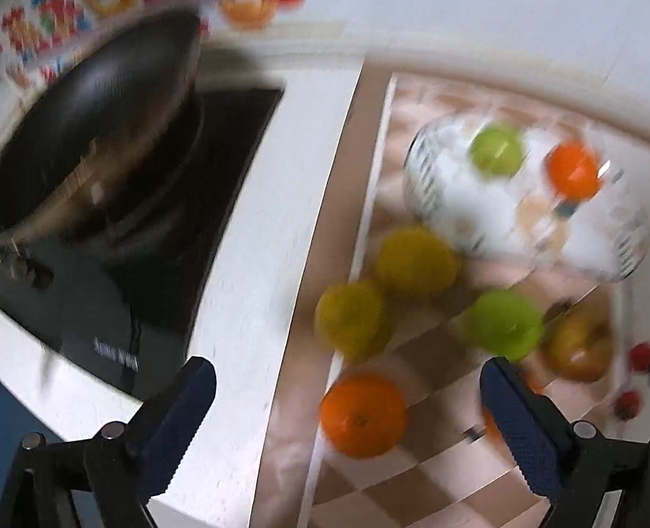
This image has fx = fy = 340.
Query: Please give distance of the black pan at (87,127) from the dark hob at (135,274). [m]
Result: about 0.218 m
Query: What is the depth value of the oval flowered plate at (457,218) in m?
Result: about 0.279 m
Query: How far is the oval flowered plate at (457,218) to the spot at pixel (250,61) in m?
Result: about 0.366 m
